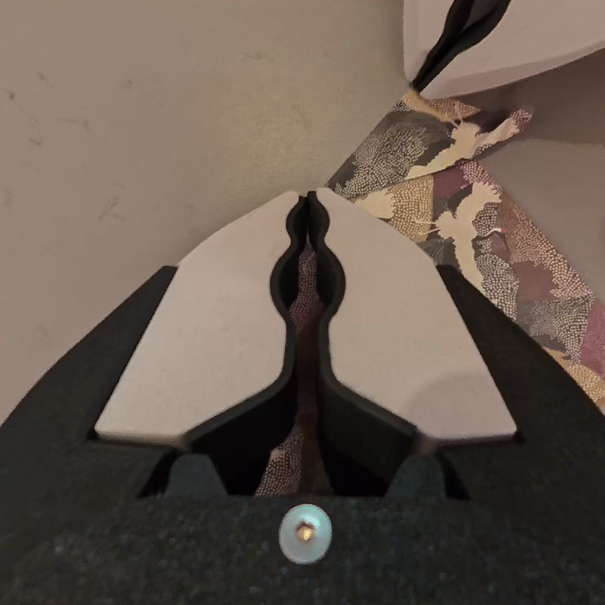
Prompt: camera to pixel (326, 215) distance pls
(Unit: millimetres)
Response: 111 mm, roughly.

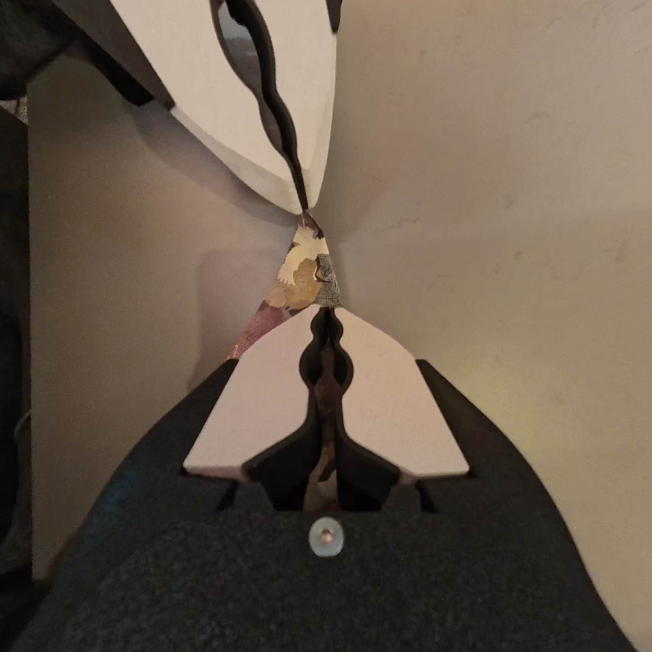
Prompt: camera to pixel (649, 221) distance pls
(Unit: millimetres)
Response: 138 mm, roughly.

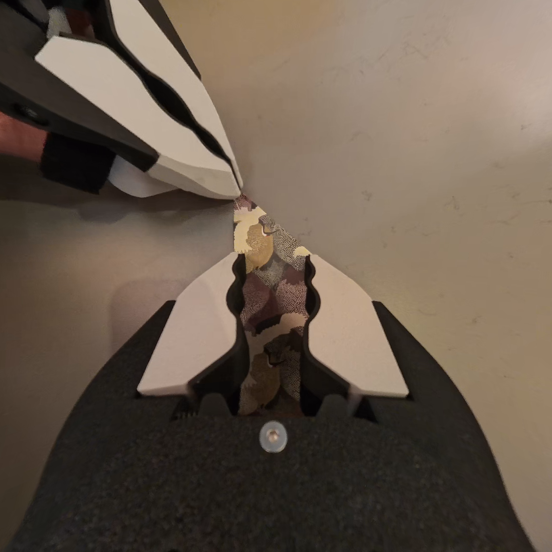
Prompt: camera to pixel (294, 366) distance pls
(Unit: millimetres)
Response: 135 mm, roughly.

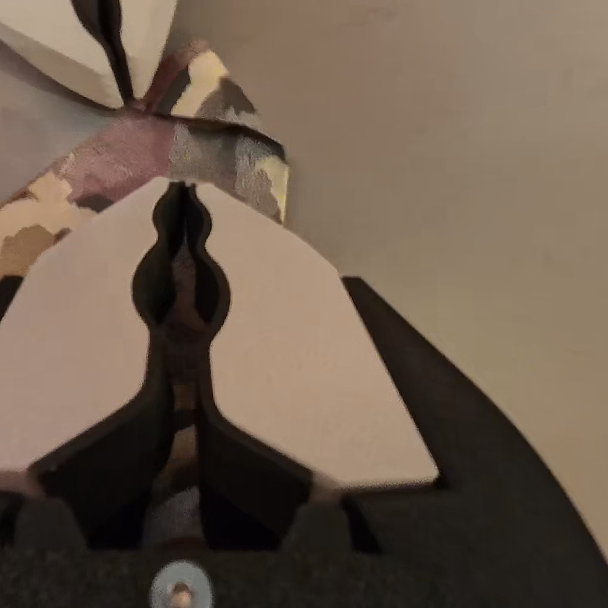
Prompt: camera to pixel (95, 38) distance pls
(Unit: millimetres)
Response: 110 mm, roughly.

